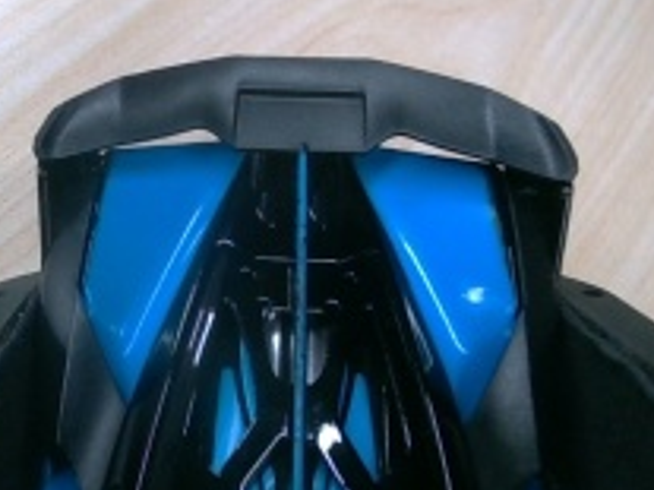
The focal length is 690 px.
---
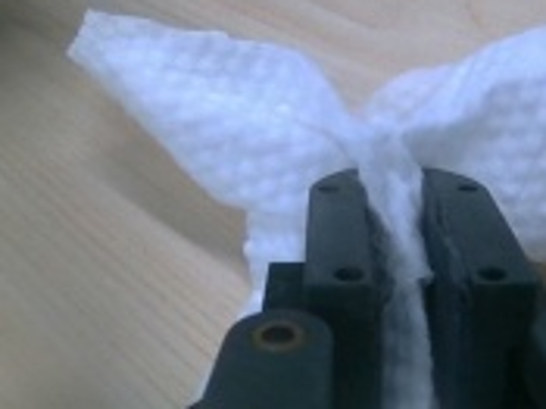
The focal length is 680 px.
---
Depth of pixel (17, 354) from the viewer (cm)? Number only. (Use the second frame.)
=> 13.1
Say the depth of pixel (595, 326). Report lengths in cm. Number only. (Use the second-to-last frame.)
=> 8.2
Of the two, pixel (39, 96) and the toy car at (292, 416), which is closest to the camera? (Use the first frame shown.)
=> toy car at (292, 416)
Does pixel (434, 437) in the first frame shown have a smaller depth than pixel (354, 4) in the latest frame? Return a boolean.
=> true
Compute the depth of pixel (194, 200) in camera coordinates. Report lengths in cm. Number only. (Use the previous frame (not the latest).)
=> 7.8
